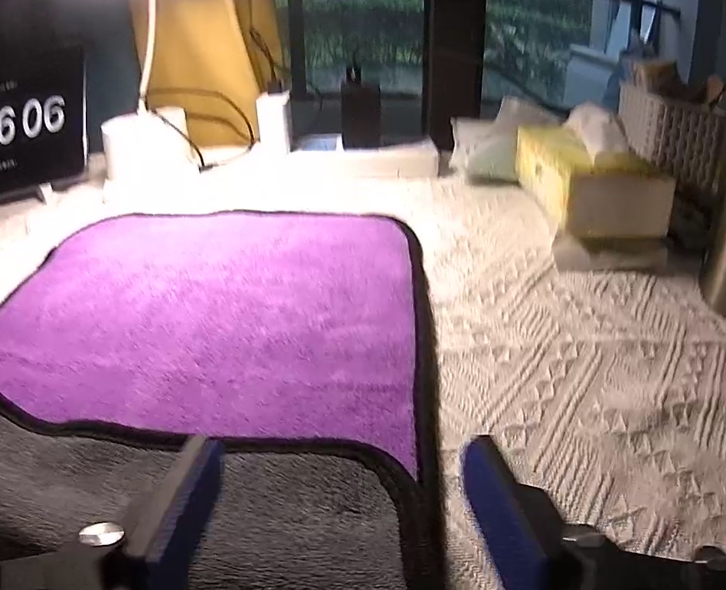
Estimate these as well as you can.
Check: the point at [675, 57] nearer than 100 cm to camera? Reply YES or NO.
NO

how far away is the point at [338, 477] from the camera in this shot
17 cm

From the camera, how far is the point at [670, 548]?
14 cm

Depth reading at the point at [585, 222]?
30 cm

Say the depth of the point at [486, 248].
34 cm

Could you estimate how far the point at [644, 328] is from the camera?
25 cm

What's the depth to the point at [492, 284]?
29 cm

